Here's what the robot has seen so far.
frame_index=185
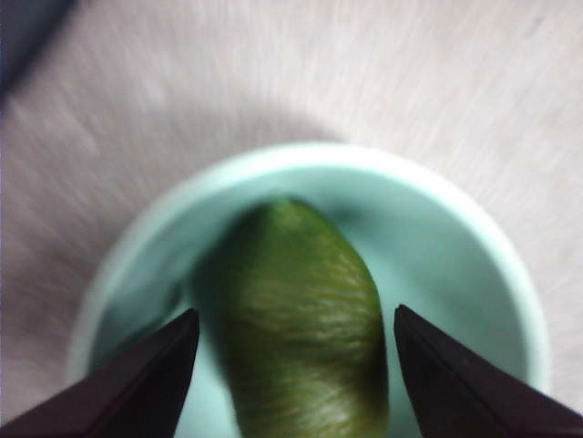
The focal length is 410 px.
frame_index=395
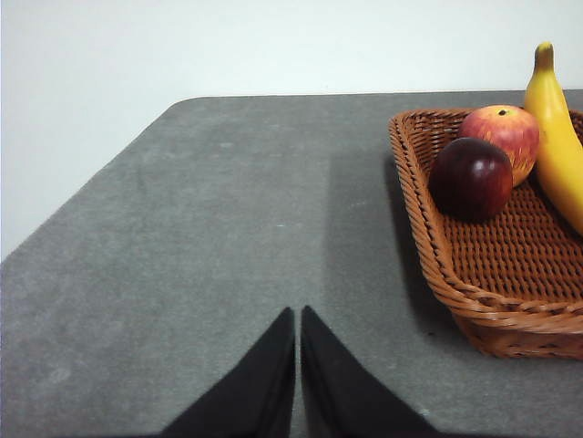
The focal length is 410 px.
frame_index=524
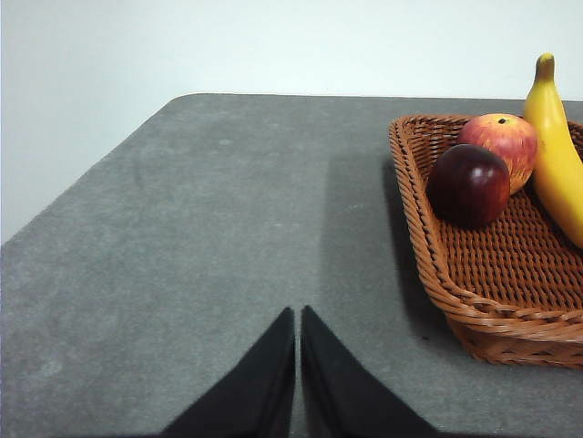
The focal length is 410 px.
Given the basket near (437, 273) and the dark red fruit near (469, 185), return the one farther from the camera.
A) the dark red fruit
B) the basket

A)

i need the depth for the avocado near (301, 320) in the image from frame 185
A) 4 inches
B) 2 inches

A)

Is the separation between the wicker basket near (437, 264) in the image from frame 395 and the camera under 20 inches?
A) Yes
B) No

A)

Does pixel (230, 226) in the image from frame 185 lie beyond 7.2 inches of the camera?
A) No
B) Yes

A)

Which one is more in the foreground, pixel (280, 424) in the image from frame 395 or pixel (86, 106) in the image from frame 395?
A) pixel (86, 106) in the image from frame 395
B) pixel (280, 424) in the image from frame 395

B)

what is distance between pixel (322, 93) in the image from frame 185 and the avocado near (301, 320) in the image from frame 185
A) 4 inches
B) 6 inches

A)

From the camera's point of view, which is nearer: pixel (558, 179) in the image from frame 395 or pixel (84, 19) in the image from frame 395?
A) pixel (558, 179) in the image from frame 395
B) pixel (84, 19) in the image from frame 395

A)

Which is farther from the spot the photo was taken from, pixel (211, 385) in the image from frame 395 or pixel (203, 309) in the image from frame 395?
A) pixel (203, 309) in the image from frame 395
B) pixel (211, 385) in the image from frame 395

A)

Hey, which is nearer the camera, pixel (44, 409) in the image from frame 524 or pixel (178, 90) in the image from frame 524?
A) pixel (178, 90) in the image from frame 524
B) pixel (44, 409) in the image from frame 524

B)

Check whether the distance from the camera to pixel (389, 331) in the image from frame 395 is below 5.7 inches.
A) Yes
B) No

B)

